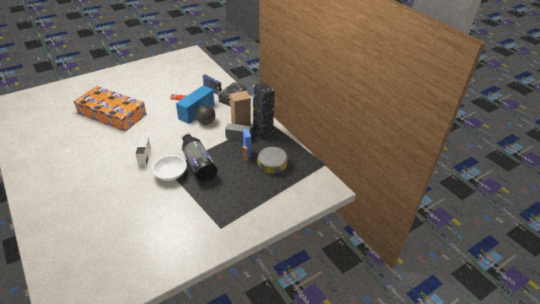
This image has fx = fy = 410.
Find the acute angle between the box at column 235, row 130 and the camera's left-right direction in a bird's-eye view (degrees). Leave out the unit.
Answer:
10
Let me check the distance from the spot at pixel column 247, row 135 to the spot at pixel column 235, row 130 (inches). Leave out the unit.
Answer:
3.8
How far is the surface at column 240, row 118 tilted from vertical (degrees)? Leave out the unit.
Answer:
0
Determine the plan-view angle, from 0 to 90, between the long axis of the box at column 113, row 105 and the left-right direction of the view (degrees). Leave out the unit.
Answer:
27
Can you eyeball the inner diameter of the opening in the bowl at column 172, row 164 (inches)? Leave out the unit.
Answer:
3.4
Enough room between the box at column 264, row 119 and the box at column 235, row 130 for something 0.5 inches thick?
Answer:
Yep.
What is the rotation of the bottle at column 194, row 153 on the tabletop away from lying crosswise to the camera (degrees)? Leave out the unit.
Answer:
63
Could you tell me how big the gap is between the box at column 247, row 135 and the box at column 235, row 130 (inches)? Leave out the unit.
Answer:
1.5
